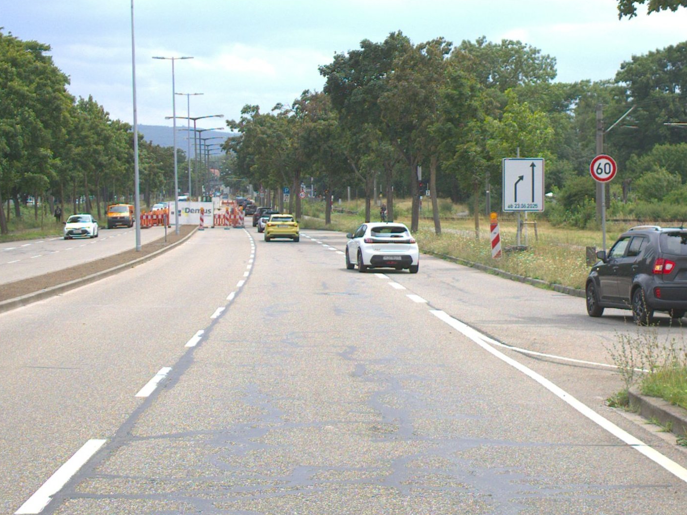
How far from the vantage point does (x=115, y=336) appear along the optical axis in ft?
72.1

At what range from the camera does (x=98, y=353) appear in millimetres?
19208

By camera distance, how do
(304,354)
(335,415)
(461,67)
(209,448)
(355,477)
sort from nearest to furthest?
1. (355,477)
2. (209,448)
3. (335,415)
4. (304,354)
5. (461,67)

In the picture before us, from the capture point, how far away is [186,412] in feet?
44.3

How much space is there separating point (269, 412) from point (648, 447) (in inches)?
131

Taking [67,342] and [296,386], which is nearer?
[296,386]

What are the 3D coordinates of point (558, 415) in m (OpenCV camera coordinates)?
(1.71, 1.26, 13.42)

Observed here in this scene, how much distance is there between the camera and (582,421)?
13.0m

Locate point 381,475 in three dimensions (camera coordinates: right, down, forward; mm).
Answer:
(232, 1314, 10204)

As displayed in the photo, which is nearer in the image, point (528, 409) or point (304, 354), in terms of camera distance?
point (528, 409)

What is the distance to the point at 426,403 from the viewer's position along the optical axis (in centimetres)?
1415

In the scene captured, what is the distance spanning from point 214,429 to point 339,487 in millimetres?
2899

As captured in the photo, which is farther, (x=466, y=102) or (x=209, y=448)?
(x=466, y=102)

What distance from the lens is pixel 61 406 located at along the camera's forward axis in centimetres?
1378

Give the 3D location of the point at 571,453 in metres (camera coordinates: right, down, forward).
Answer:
(1.52, 1.31, 11.29)

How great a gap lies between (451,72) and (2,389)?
202 feet

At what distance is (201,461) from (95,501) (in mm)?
1590

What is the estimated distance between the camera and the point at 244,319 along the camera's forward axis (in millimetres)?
25595

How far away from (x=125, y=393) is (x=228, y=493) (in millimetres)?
5448

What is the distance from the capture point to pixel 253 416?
1319cm

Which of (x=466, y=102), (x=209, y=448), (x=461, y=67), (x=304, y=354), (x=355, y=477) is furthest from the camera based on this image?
(x=461, y=67)

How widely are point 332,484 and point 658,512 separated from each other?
194cm

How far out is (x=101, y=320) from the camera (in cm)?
2513
